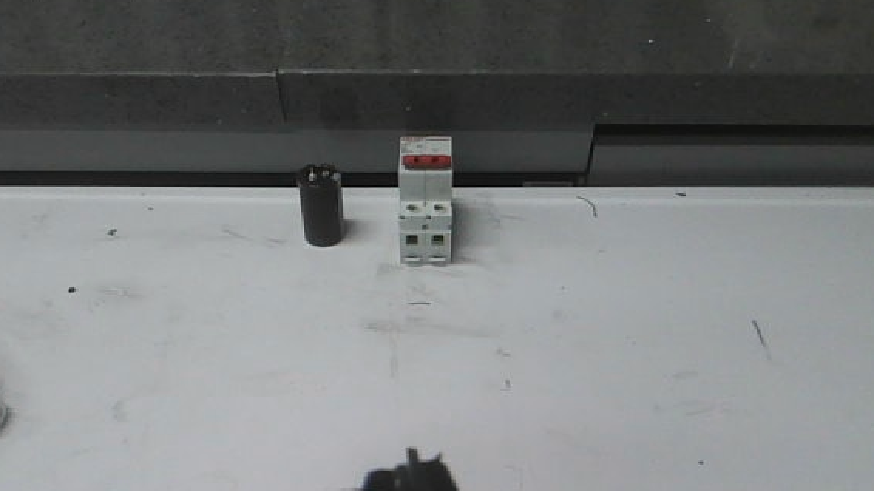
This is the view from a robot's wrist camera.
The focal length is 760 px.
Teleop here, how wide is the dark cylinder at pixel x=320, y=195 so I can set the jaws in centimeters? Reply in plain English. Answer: Approximately 2.7 centimeters.
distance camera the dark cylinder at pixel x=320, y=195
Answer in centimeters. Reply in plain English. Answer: 50.8 centimeters or so.
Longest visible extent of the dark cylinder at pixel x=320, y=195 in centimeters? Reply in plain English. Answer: 5.6 centimeters, roughly.
